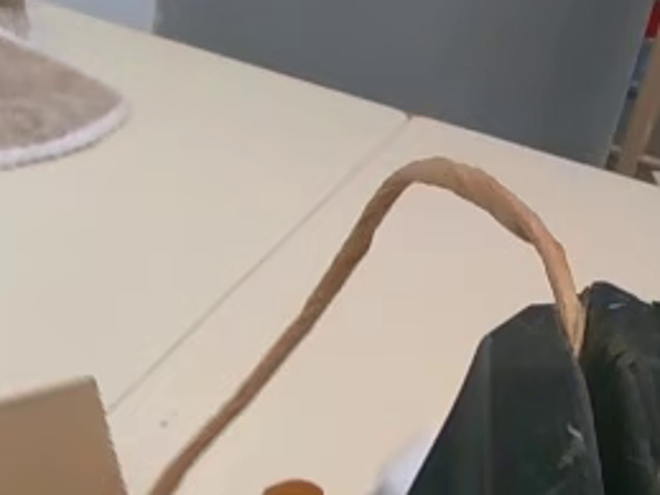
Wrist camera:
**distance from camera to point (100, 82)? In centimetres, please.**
Around 66.9 centimetres.

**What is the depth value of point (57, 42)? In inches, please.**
Around 29.5 inches.

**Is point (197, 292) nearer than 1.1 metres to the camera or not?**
Yes.

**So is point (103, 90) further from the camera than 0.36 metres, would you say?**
Yes.

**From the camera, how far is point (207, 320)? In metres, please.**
Around 0.480 metres.

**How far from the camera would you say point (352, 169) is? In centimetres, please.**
Around 63.9 centimetres.

